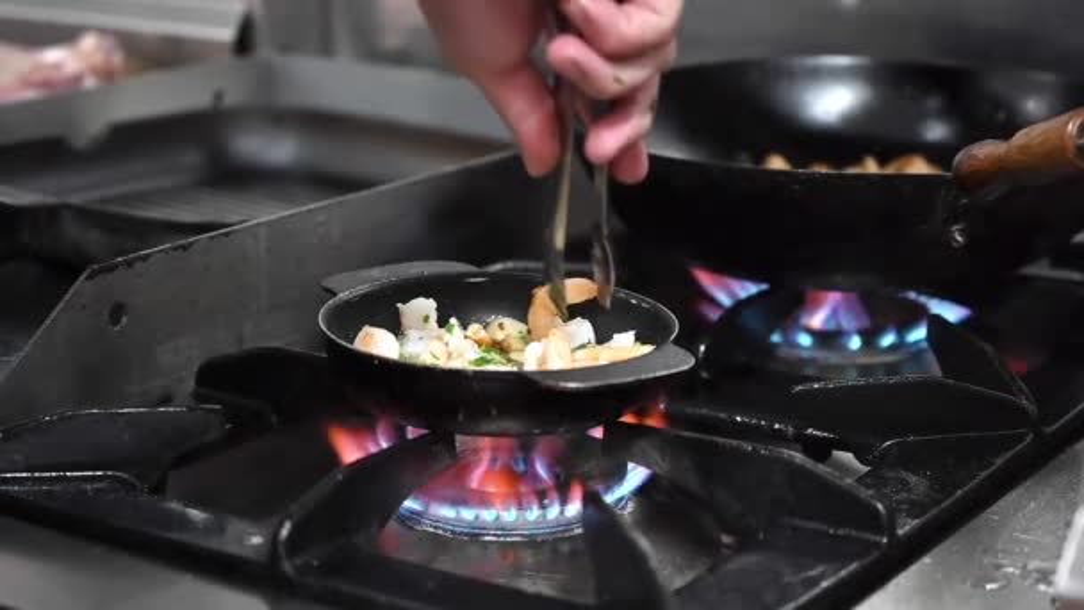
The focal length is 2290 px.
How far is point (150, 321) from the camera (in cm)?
116.8
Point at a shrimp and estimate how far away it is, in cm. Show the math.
Position in the image: (548, 311)
Edge pixels: (528, 327), (591, 280)
Size in pixels = √((591 − 528)² + (327 − 280)²) = 79 px
Actual size ≈ 3.8 cm
Depth = focal length × actual size ÷ size in pixels = 2290 × 3.8 ÷ 79 = 110.2 cm
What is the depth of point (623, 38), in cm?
100.3
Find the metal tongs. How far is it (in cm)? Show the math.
Position in the image: (566, 195)
Edge pixels: (555, 6), (566, 316)
Size in pixels = √((566 − 555)² + (316 − 6)²) = 310 px
Actual size ≈ 14.5 cm
Depth = focal length × actual size ÷ size in pixels = 2290 × 14.5 ÷ 310 = 107.1 cm
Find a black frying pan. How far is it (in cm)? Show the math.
Position in the image: (491, 387)
Edge pixels: (323, 330), (687, 370)
Size in pixels = √((687 − 323)² + (370 − 330)²) = 366 px
Actual size ≈ 16.5 cm
Depth = focal length × actual size ÷ size in pixels = 2290 × 16.5 ÷ 366 = 103.2 cm
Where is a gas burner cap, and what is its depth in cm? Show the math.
Position in the image: (517, 491)
Edge pixels: (400, 507), (649, 473)
Size in pixels = √((649 − 400)² + (507 − 473)²) = 251 px
Actual size ≈ 11.6 cm
Depth = focal length × actual size ÷ size in pixels = 2290 × 11.6 ÷ 251 = 105.8 cm
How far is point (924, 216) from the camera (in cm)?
117.1
